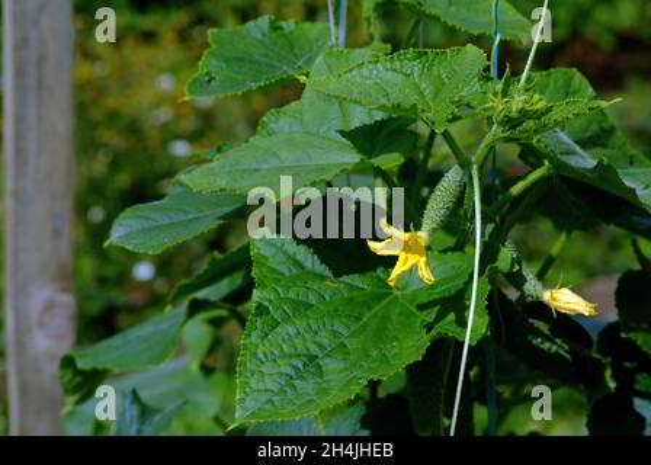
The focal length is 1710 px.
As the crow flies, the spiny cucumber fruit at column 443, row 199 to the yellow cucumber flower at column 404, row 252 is 51 millimetres.
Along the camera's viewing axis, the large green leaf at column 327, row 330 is 960 millimetres out.
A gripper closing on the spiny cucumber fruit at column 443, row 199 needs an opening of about 15 millimetres.
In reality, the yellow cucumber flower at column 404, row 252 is 42 millimetres wide.
